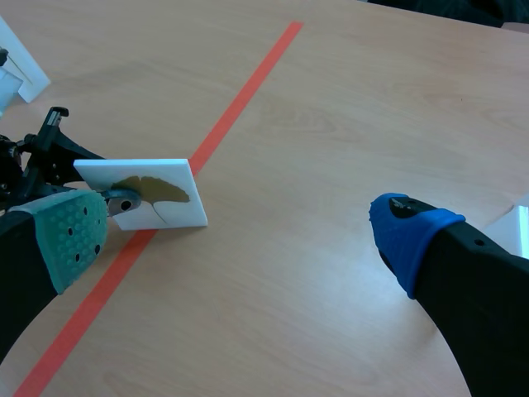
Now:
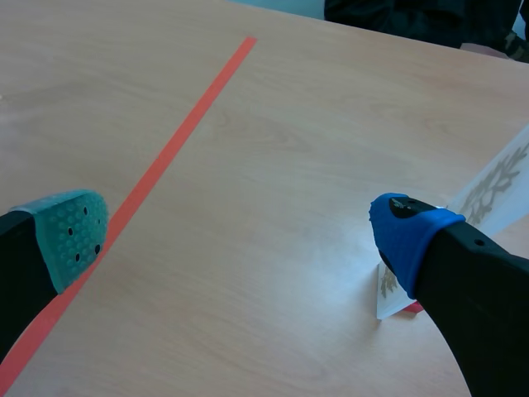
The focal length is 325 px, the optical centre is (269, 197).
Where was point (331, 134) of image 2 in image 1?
[382, 124]
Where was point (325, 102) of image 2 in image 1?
[375, 90]
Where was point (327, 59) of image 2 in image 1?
[378, 45]
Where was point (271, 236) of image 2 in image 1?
[318, 230]
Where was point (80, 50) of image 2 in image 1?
[125, 35]
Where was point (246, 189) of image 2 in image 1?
[292, 180]
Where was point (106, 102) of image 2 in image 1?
[150, 88]
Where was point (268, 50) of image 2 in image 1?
[314, 36]
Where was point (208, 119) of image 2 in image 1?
[253, 106]
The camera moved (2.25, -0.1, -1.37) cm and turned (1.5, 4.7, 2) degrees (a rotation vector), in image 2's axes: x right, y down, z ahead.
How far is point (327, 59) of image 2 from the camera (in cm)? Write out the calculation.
Same point in image 1: (378, 45)
Lens distortion: small
With the camera's turn undone = (378, 45) rotated by (-1.5, -4.7, -2) degrees = (343, 55)
Disparity in x = 343 - 327 = 16 px
Pixels from centre = 343 - 269 = 74 px
Depth = (focal length * move right - pixels from centre * move ahead) / disparity = (325 * 2.25 - 74 * (-1.37)) / 16 = (731.25 - (-101.38)) / 16 = 832.63 / 16 = 52.0 cm
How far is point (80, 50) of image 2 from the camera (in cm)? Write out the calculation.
Same point in image 1: (125, 35)
Lens distortion: small
With the camera's turn undone = (125, 35) rotated by (-1.5, -4.7, -2) degrees = (88, 45)
Disparity in x = 88 - 80 = 8 px, too small to triangulate
Depth ~ 52.2 cm
